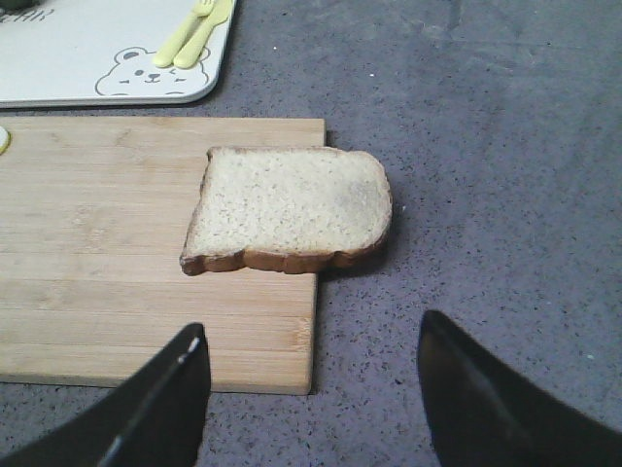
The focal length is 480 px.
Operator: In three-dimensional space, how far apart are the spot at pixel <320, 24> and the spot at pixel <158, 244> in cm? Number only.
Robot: 35.7
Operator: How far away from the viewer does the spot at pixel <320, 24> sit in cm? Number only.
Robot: 56.5
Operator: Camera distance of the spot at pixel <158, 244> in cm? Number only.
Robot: 33.6
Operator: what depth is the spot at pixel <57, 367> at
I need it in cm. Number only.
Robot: 28.0
